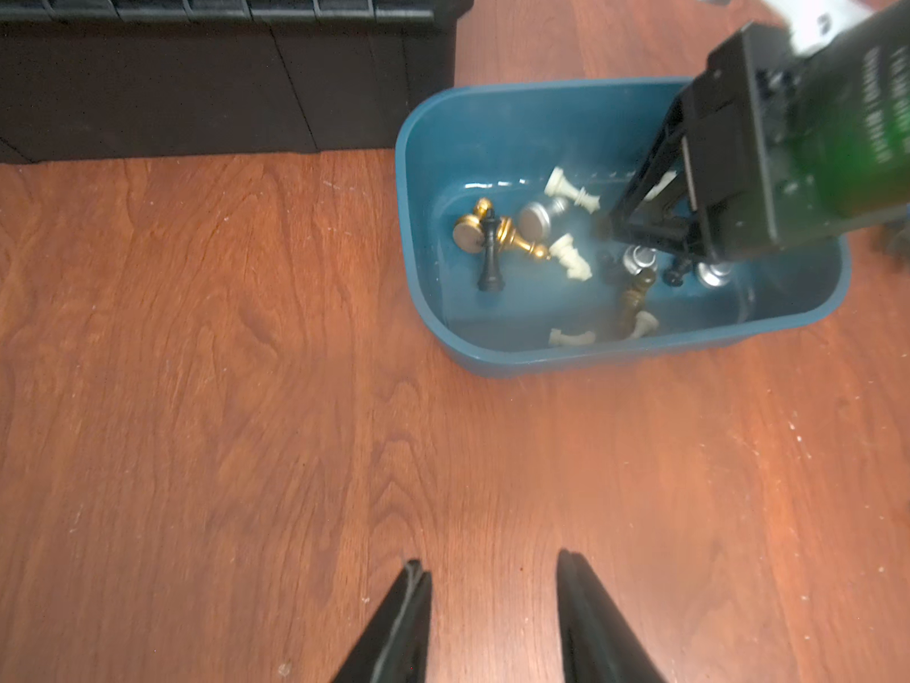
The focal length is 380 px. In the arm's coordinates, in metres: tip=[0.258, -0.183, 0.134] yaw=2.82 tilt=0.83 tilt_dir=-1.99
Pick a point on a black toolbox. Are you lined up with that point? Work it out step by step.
Black toolbox: at (87, 79)
Going straight down, the gripper lands at: (476, 527)
Error right in the picture ≈ -0.222 m
Error up in the picture ≈ 0.216 m
Picture right, in the arm's axes = (cos(yaw), sin(yaw)) = (cos(2.82), sin(2.82)) = (-0.949, 0.316)
Picture up, in the arm's axes = (-sin(yaw), cos(yaw)) = (-0.316, -0.949)
Move = error right * picture right + error up * picture up = -0.222 * (-0.949, 0.316) + 0.216 * (-0.316, -0.949) = (0.142, -0.275) m
New position = tip + move = (0.258, -0.183) + (0.142, -0.275) = (0.400, -0.458) m
Distance to move = sqrt(0.142^2 + (-0.275)^2) = 0.309 m
Lined up (within 0.02 m)? 0.309 >= 0.02, so no
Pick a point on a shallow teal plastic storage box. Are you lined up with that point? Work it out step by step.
Shallow teal plastic storage box: at (485, 140)
Going straight down, the gripper lands at: (476, 527)
Error right in the picture ≈ -0.001 m
Error up in the picture ≈ 0.224 m
Picture right, in the arm's axes = (cos(yaw), sin(yaw)) = (cos(2.82), sin(2.82)) = (-0.949, 0.316)
Picture up, in the arm's axes = (-sin(yaw), cos(yaw)) = (-0.316, -0.949)
Move = error right * picture right + error up * picture up = -0.001 * (-0.949, 0.316) + 0.224 * (-0.316, -0.949) = (-0.070, -0.213) m
New position = tip + move = (0.258, -0.183) + (-0.070, -0.213) = (0.188, -0.396) m
Distance to move = sqrt((-0.070)^2 + (-0.213)^2) = 0.224 m
Lined up (within 0.02 m)? 0.224 >= 0.02, so no
